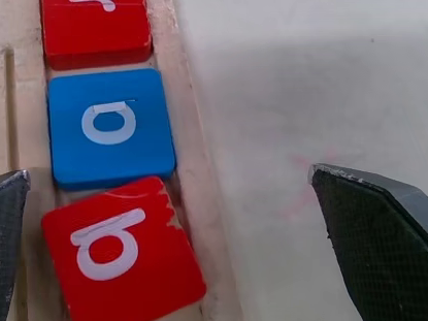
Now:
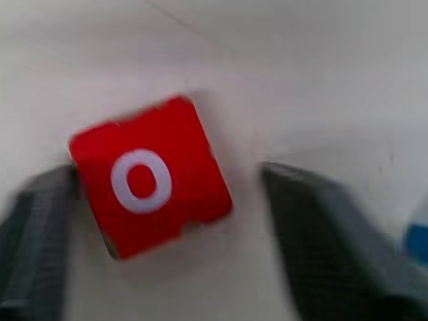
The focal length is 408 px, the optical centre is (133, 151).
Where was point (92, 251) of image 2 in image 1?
moved
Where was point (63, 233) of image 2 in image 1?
on the gripper
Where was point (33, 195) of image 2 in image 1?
on the gripper
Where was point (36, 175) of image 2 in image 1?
moved
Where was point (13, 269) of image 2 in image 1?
on the gripper
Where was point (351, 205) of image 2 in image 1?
on the gripper
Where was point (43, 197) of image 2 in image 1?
on the gripper
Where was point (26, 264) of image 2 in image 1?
on the gripper
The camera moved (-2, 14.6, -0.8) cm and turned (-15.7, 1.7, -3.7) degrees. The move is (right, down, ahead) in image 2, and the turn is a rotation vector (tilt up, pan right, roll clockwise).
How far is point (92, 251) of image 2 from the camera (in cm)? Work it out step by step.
Match in image 1: it moved, so can't triangulate
Estimated depth ≈ 9.4 cm
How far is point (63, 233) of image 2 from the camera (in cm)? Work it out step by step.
Match in image 1: it moves with the camera, so can't triangulate
Estimated depth ≈ 8.7 cm
